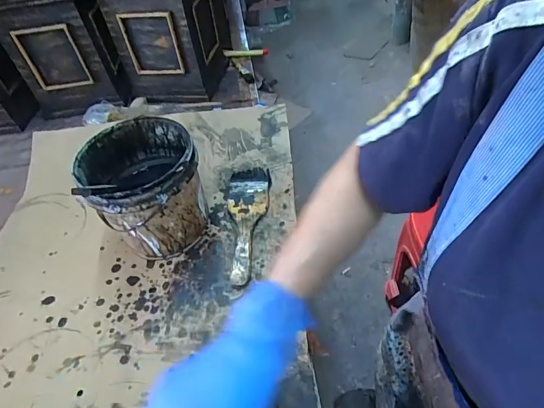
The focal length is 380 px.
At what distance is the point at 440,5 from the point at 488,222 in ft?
4.412

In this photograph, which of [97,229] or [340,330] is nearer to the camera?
[97,229]

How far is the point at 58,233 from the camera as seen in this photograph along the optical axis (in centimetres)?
72.1

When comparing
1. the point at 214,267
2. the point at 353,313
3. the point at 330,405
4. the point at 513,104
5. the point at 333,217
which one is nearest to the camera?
the point at 513,104

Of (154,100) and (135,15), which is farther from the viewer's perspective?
(154,100)

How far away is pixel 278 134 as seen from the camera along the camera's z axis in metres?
0.793

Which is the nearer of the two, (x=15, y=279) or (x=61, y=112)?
(x=15, y=279)

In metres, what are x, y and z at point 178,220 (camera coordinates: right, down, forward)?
(-0.147, 0.026, 0.614)

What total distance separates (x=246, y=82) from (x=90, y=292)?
0.649m

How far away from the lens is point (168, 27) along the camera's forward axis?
861mm

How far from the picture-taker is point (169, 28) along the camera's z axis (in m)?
0.863

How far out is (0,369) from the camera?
556 mm

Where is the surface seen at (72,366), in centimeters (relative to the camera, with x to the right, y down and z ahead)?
(-27.8, 22.7, 54.8)

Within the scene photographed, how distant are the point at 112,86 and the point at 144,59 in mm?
114

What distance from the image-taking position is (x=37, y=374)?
21.54 inches

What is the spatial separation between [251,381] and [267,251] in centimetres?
38.8

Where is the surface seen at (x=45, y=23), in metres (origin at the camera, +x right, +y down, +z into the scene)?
(-0.483, -0.387, 0.843)

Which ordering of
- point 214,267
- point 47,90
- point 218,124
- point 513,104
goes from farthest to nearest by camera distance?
1. point 47,90
2. point 218,124
3. point 214,267
4. point 513,104

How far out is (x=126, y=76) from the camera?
97.3cm

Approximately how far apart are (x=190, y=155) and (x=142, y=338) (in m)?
0.276

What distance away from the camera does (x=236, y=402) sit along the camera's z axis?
0.243m

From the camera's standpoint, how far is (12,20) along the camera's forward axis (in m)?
0.826

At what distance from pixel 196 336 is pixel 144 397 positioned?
0.098m
